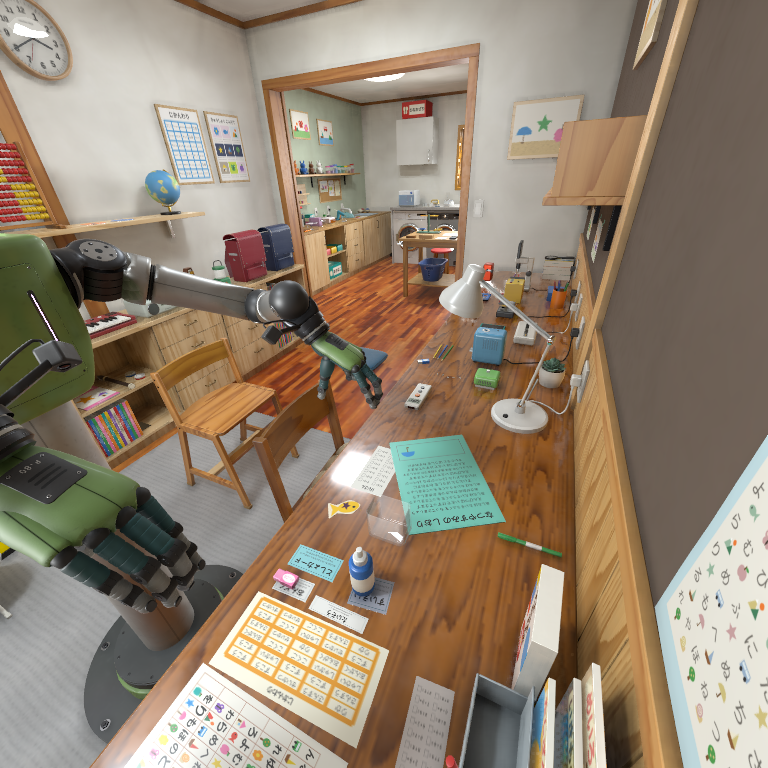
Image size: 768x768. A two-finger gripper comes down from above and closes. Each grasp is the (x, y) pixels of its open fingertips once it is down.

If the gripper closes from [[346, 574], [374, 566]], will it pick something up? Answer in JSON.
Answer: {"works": false, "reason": "slips"}

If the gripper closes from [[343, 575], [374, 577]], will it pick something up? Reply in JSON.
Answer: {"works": false, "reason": "misses"}

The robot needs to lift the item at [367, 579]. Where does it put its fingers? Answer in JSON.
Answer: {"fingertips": [[346, 565], [375, 559]]}

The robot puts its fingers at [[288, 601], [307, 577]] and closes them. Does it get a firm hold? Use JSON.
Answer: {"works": false, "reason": "slips"}

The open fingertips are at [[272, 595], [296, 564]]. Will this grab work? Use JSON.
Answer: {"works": true}

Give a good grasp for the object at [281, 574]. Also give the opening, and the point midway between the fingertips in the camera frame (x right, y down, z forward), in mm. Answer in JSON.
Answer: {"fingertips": [[279, 590], [293, 570]], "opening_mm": 44, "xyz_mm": [-191, 384, 691]}

